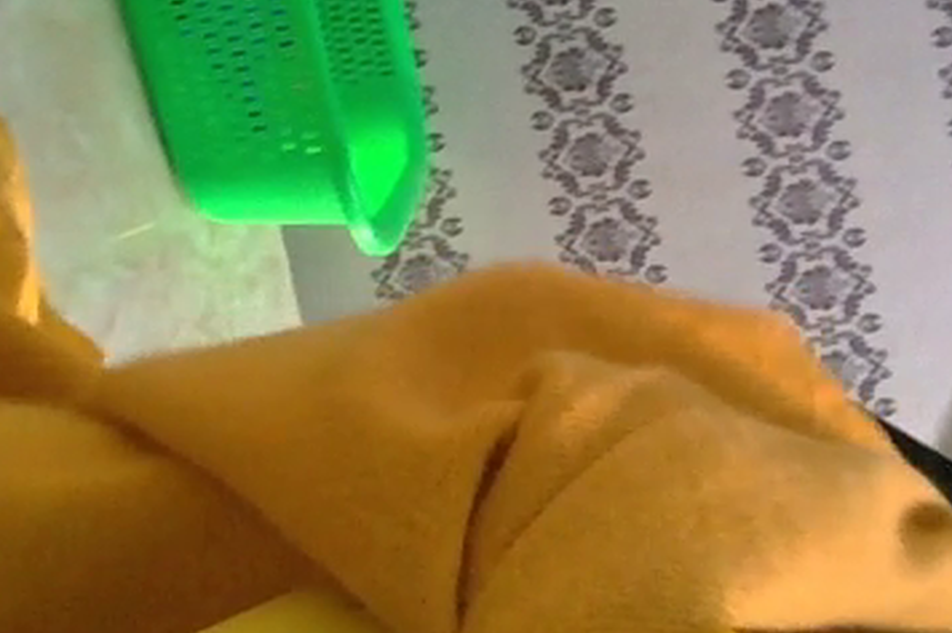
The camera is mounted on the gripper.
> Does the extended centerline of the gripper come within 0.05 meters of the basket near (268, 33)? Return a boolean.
false
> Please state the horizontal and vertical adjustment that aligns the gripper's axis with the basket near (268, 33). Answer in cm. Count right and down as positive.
[-9.1, 6.3]
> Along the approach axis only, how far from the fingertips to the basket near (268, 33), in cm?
39.8
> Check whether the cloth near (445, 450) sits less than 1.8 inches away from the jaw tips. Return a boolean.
true
